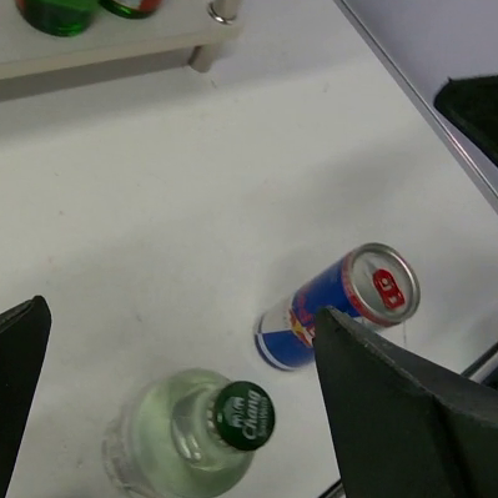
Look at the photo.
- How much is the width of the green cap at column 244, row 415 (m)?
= 0.025
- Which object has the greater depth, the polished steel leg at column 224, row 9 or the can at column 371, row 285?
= polished steel leg
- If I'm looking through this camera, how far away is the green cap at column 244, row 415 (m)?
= 0.189
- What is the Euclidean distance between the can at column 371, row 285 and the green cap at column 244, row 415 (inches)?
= 5.5
